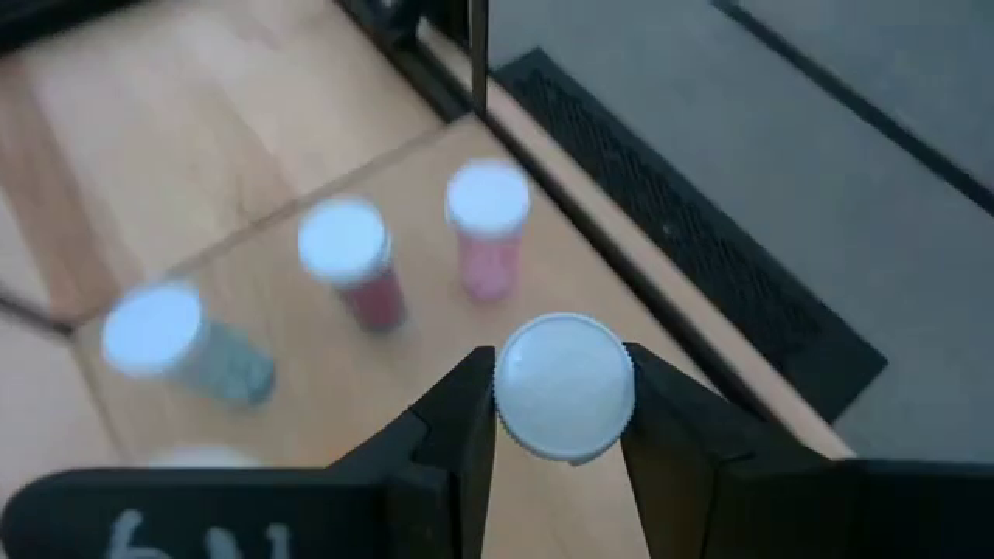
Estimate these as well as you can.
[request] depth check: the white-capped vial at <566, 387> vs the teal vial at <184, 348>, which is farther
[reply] The teal vial.
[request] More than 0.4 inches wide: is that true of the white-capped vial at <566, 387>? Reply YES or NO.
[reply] YES.
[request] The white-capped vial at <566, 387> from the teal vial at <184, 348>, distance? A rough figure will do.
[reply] 11 centimetres.
